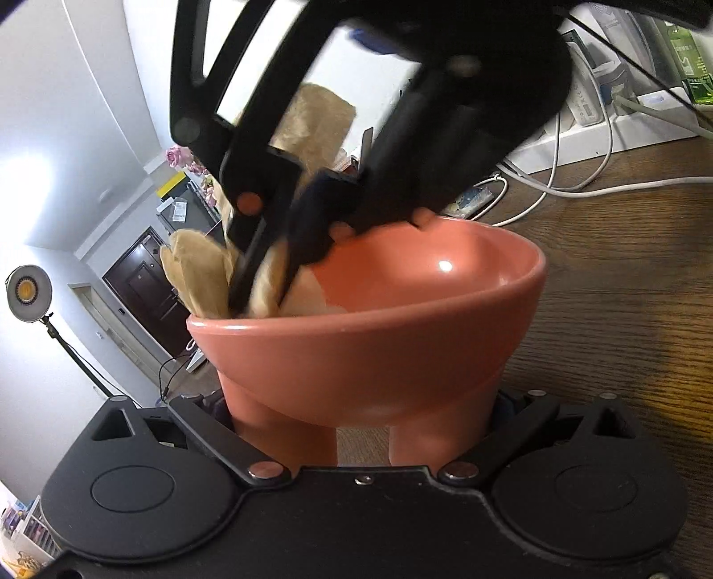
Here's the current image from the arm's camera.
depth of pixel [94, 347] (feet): 7.9
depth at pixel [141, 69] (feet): 4.8
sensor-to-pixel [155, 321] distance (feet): 12.4
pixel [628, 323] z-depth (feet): 0.4
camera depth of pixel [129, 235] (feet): 11.6
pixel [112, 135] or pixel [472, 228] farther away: pixel [112, 135]
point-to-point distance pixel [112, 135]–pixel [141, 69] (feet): 3.5
